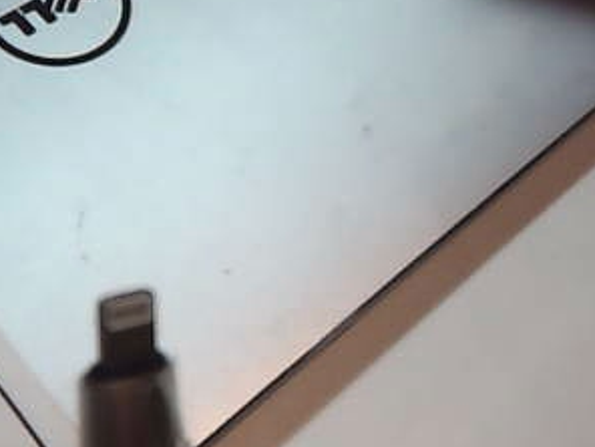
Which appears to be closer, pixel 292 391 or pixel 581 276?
pixel 292 391

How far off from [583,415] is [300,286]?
0.264ft

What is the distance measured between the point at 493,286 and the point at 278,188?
0.066 m

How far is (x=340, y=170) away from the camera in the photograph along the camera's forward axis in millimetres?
233

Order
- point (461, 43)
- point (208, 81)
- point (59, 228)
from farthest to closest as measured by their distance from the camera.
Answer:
1. point (461, 43)
2. point (208, 81)
3. point (59, 228)

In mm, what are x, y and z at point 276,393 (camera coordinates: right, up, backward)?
(-5, -41, -222)

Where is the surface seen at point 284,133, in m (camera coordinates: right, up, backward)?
(-0.003, 0.023, -0.235)

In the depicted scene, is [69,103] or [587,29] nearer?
[69,103]

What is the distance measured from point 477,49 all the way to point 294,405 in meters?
0.113

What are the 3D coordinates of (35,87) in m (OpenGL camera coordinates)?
(-0.066, 0.034, -0.226)

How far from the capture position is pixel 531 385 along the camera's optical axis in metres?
0.237

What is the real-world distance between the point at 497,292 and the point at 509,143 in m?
0.040

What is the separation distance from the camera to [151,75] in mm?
234

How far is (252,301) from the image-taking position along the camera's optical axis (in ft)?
0.695

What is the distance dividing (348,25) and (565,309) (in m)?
0.096

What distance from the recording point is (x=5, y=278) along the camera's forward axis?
0.202 meters

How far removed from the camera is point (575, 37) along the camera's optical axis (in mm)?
269

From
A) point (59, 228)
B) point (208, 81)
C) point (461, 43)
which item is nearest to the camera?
point (59, 228)

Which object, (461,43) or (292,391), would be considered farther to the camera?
(461,43)

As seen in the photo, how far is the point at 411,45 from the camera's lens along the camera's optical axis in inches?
10.07

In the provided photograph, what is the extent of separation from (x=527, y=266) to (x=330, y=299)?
0.214 feet

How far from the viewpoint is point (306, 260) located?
0.220 m

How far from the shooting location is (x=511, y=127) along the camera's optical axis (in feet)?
0.819
